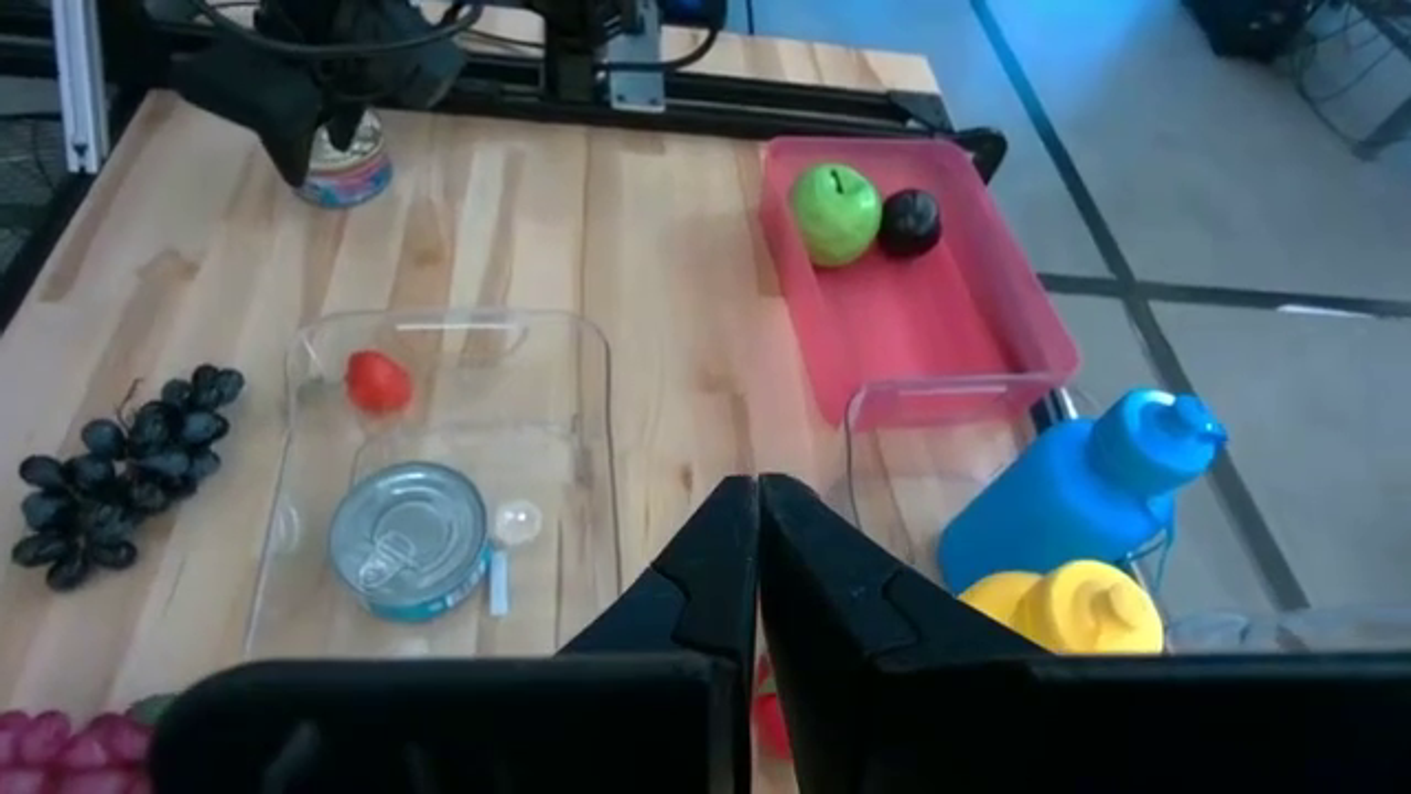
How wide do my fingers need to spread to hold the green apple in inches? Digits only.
2.9

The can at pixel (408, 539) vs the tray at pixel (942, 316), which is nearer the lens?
can

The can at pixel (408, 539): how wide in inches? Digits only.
3.3

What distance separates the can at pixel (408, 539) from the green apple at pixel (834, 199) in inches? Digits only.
15.4

